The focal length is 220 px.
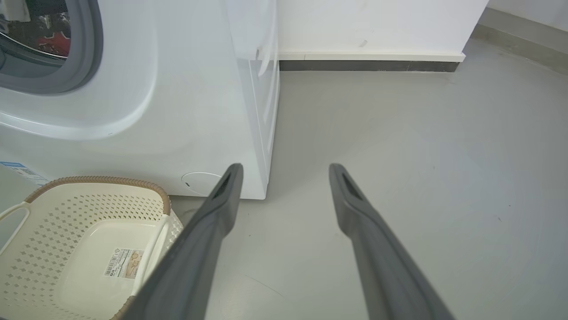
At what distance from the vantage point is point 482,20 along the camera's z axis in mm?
1005

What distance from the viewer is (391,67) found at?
85.0 cm

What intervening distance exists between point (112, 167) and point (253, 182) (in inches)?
11.34

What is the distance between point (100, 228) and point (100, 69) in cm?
41.8

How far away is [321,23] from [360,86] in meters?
0.26

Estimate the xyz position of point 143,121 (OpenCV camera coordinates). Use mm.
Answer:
(-206, -52, 319)

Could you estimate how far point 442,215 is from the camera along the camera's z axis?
0.50 metres

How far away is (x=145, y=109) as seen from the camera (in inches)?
11.83

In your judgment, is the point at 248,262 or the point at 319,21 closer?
the point at 248,262

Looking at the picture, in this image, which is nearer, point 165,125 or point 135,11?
point 135,11

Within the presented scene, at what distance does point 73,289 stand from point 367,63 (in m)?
1.09

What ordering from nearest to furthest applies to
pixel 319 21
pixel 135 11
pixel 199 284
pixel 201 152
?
1. pixel 199 284
2. pixel 135 11
3. pixel 201 152
4. pixel 319 21

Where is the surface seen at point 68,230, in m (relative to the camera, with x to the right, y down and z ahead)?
(-0.477, 0.163, 0.462)

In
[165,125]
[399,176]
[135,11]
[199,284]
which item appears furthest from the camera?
[399,176]

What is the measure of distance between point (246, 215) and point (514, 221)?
0.63 metres

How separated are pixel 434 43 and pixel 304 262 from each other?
2.843ft

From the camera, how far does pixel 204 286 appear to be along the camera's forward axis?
6.8 cm

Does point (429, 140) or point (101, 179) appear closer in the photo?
point (101, 179)

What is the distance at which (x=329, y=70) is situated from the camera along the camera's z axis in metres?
0.89

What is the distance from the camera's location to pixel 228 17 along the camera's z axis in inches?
8.11

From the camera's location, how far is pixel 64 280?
0.43 m

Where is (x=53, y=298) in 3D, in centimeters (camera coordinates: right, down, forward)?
(-46.2, 28.6, 40.4)

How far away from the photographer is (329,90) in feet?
2.64
